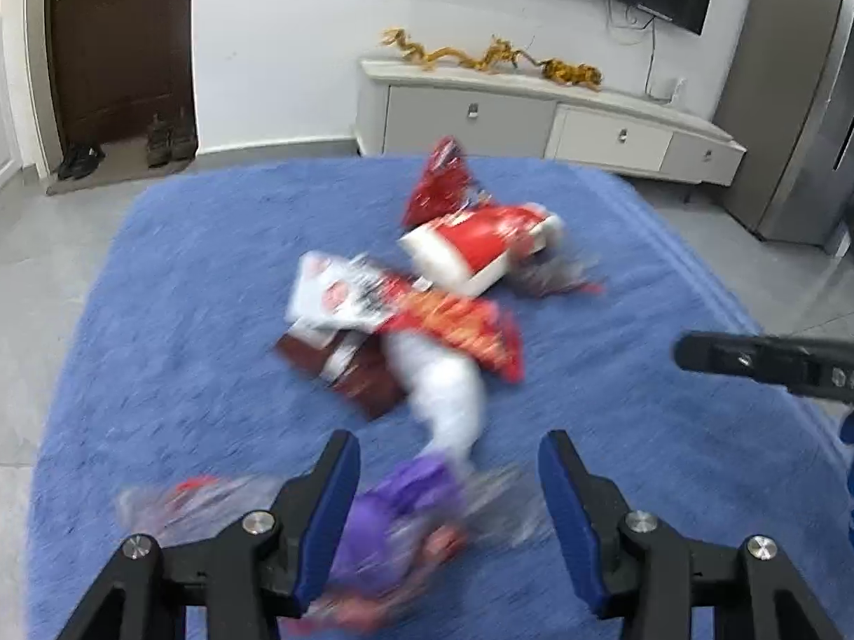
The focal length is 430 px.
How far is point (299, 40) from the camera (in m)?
1.168
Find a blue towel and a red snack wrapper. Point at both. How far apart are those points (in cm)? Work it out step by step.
Blue towel: pixel (174, 384), depth ≈ 21.7 cm
Red snack wrapper: pixel (337, 293), depth ≈ 23.3 cm
Offset across the image ≈ 11.6 cm
Depth offset = 23.3 - 21.7 = 1.6 cm
Distance = sqrt(offset across the image^2 + depth offset^2) = sqrt(11.6^2 + 1.6^2) = 11.7 cm
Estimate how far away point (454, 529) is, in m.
0.159
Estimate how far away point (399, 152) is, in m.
1.295
